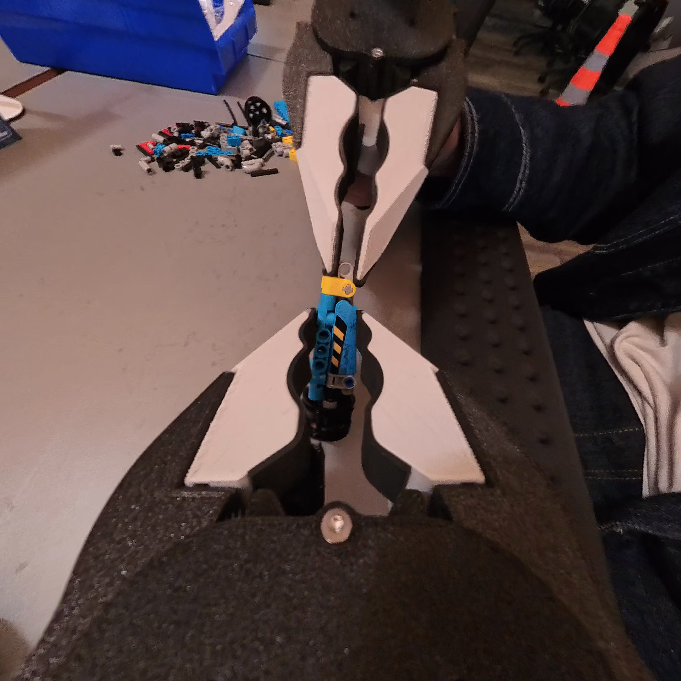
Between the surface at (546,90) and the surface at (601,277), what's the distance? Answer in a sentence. The 3D distance between the surface at (546,90) and the surface at (601,277) comes to 144.6 inches.
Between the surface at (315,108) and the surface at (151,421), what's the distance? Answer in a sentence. The 3D distance between the surface at (315,108) and the surface at (151,421) comes to 7.7 inches.
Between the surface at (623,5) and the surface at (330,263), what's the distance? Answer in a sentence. The 3D distance between the surface at (623,5) and the surface at (330,263) comes to 157.4 inches.
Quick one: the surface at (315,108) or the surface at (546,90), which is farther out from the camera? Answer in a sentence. Of the surface at (546,90) and the surface at (315,108), the one with the larger depth is the surface at (546,90).
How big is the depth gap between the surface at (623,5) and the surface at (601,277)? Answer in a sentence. The range offset of the surface at (623,5) beyond the surface at (601,277) is 76.2 inches.
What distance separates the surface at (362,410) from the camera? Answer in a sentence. In this image, the depth of the surface at (362,410) is roughly 7.6 inches.
